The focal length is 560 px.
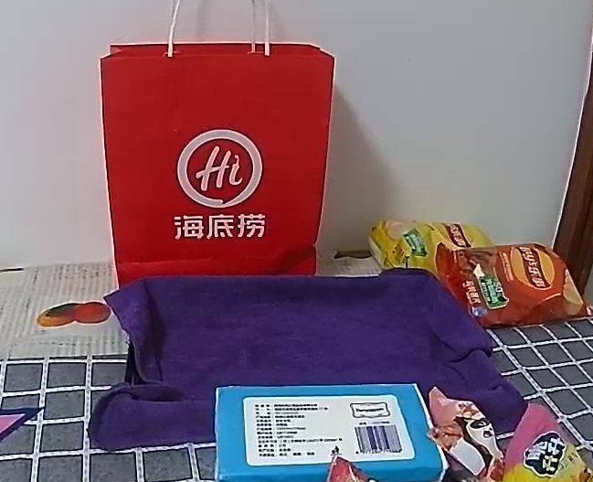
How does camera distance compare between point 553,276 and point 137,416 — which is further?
point 553,276

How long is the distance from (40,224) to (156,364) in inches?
11.17

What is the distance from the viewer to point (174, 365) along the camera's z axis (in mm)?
504

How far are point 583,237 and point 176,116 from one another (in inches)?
26.50

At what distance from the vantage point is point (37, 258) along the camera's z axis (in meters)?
0.670

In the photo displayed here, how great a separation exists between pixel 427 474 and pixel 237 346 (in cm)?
24.5

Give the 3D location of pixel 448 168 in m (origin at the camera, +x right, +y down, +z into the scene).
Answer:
(0.214, -0.107, 0.777)

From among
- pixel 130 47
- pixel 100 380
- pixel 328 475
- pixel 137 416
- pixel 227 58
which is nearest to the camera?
pixel 328 475

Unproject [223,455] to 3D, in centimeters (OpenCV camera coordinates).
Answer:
(-4.7, 13.8, 34.3)

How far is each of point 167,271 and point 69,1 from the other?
332 millimetres

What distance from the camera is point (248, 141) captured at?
21.75 inches

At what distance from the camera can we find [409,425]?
1.240 feet

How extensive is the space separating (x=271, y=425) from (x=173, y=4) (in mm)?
474

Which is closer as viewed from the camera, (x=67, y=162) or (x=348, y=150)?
(x=67, y=162)

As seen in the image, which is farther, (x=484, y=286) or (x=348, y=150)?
(x=348, y=150)

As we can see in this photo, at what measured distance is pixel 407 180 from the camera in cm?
76.7

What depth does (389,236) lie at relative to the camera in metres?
0.708

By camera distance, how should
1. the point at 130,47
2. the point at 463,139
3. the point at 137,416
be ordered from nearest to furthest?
1. the point at 137,416
2. the point at 130,47
3. the point at 463,139

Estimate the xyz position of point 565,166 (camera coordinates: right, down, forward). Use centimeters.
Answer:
(42.9, -13.2, 82.8)

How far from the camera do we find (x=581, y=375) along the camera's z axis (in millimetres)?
543

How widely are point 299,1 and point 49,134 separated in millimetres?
332

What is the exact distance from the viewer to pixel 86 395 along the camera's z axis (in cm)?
45.7

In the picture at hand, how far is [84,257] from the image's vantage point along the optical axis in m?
0.688
